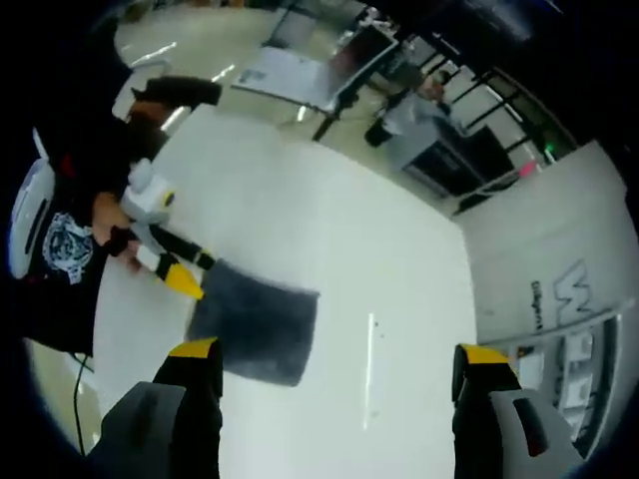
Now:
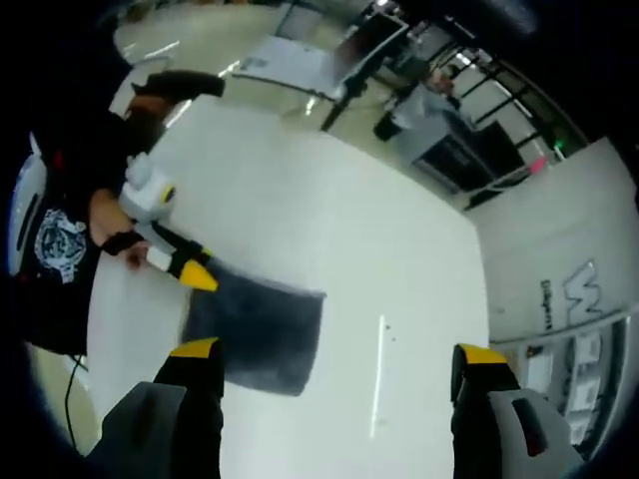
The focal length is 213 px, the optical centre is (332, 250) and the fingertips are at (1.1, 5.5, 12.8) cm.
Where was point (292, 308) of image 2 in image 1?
[288, 306]
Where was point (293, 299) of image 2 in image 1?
[288, 297]
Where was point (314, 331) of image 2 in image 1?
[309, 328]
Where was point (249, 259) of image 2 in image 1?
[246, 259]
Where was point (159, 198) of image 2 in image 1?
[159, 201]
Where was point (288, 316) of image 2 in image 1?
[284, 314]
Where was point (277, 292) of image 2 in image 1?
[274, 290]
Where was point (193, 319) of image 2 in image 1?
[199, 315]
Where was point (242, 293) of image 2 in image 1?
[242, 292]
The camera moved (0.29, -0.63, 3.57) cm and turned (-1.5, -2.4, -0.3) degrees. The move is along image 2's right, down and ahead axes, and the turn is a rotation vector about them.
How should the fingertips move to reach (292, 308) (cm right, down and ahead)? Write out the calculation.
Match in image 1: (288, 306)
Lens distortion: small
Corrected for the turn = (288, 306) rotated by (1.5, 2.4, 0.3) degrees = (297, 299)
Disparity in y = 299 - 308 = -9 px, too small to triangulate
Depth: about 32.1 cm
Right of the camera: about -6.2 cm
Down from the camera: about 9.2 cm
Offset = (right, down, depth) - fingertips = (-6.2, 9.2, 32.1) - (1.1, 5.5, 12.8) = (-7.3, 3.7, 19.3) cm
Would the fingertips close on that exact spot? no
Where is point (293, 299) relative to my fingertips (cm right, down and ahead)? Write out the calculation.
Match in image 1: (288, 297)
Lens distortion: small
Corrected for the turn = (288, 297) rotated by (1.5, 2.4, 0.3) degrees = (297, 291)
Disparity in y = 291 - 299 = -8 px, too small to triangulate
Depth: about 32.7 cm
Right of the camera: about -6.3 cm
Down from the camera: about 7.9 cm
Offset = (right, down, depth) - fingertips = (-6.3, 7.9, 32.7) - (1.1, 5.5, 12.8) = (-7.4, 2.4, 19.9) cm
Would the fingertips close on that exact spot? no
